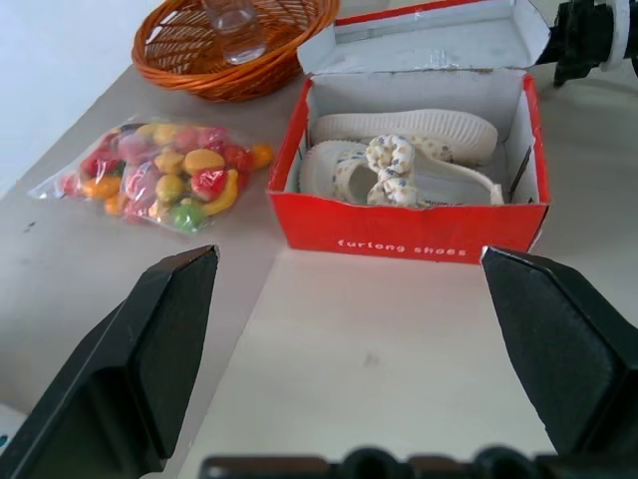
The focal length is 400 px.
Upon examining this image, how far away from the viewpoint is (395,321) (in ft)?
1.00

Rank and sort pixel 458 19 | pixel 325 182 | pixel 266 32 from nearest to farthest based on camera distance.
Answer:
pixel 325 182 → pixel 458 19 → pixel 266 32

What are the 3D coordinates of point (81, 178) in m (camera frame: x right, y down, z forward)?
(-0.235, -0.064, 0.382)

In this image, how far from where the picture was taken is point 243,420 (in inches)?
11.20

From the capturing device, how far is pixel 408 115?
32.3 cm

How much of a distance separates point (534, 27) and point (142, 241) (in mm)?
401

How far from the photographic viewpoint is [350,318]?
31.4 cm

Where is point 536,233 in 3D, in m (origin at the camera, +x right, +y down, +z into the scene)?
(0.145, -0.007, 0.259)

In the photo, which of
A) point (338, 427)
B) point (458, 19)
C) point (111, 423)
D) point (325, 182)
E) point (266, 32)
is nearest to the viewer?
point (111, 423)

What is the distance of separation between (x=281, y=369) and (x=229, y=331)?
0.06 m

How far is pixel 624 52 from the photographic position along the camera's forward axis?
1.015 ft

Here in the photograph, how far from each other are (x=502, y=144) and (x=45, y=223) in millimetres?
480

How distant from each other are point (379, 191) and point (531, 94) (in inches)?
5.50

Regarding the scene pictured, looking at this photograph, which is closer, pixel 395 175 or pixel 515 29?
pixel 395 175

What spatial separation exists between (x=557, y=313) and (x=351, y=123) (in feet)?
0.97

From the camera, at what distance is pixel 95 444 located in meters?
0.06

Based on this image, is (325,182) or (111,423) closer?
(111,423)

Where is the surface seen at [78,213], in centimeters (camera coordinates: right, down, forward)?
(-26.6, -3.3, 42.8)

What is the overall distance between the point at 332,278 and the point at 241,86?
25.2 centimetres

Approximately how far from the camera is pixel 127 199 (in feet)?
1.24

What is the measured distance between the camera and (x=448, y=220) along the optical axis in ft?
0.88

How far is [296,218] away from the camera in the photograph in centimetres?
31.1

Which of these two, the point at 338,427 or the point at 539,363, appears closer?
the point at 539,363
